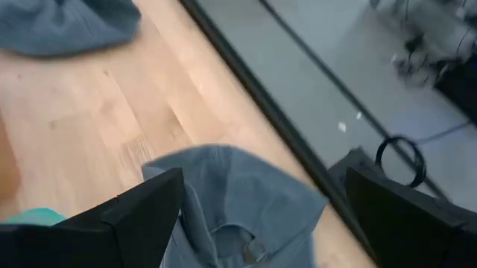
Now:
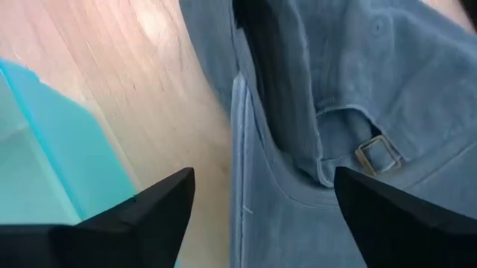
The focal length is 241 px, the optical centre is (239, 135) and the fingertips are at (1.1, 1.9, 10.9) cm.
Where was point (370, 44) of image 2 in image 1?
[238, 190]
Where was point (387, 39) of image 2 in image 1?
[246, 188]
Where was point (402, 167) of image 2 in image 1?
[268, 258]
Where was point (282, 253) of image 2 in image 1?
out of view
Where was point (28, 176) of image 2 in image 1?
out of view
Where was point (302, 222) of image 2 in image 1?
out of view
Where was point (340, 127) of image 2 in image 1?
[234, 234]
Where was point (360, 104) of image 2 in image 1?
[239, 222]
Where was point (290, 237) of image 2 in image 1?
out of view
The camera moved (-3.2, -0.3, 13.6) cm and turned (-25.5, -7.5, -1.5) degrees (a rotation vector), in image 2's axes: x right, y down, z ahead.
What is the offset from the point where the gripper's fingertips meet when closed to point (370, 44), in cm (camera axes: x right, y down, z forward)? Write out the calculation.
Match in image 1: (238, 190)
Lens distortion: small
Corrected for the turn = (238, 190) rotated by (25.5, 7.5, 1.5) degrees = (270, 81)
Disparity in x = 270 - 370 = -100 px
Pixels from centre = 270 - 239 = 31 px
Depth = (focal length * move right - pixels from centre * move ahead) / disparity = (241 * (-3.2) - 31 * 13.6) / (-100) = (-771.2 - 421.6) / (-100) = -1192.8 / (-100) = 11.9 cm
Right of the camera ≈ 6.6 cm
Down from the camera ≈ -4.6 cm
From the fingertips = (right, down, depth) - fingertips = (6.6, -4.6, 11.9) - (1.1, 1.9, 10.9) = (5.5, -6.5, 1.0) cm
Between the fingers? no
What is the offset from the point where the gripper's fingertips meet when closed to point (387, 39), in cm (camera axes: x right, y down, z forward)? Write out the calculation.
Match in image 1: (246, 188)
Lens distortion: small
Corrected for the turn = (246, 188) rotated by (25.5, 7.5, 1.5) degrees = (278, 79)
Disparity in x = 278 - 387 = -109 px
Pixels from centre = 278 - 239 = 39 px
Depth = (focal length * move right - pixels from centre * move ahead) / disparity = (241 * (-3.2) - 39 * 13.6) / (-109) = (-771.2 - 530.4) / (-109) = -1301.6 / (-109) = 11.9 cm
Right of the camera = (x - centre x) * depth / focal length = (387 - 239) * 11.9 / 241 = 7.3 cm
Down from the camera = (y - centre y) * depth / focal length = (39 - 135) * 11.9 / 241 = -4.7 cm
From the fingertips = (right, down, depth) - fingertips = (7.3, -4.7, 11.9) - (1.1, 1.9, 10.9) = (6.2, -6.6, 1.0) cm
Between the fingers? no
